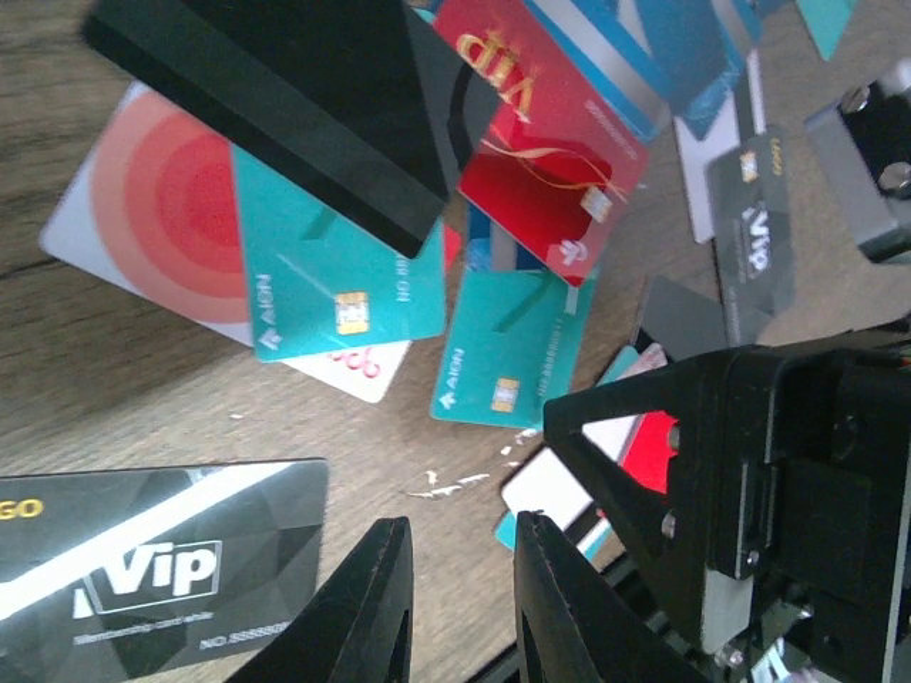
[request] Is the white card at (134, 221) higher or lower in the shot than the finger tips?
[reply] higher
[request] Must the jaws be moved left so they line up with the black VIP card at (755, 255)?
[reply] no
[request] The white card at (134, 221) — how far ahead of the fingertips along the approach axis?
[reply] 4.6 cm
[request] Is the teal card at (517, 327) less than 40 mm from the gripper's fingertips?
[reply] no
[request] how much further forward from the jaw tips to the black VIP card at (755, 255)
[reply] 16.7 cm
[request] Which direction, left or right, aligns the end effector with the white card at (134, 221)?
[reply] left
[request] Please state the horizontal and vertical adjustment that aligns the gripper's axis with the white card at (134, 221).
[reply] 7.0 cm to the left, 4.6 cm up
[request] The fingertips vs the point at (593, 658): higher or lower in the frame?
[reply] higher
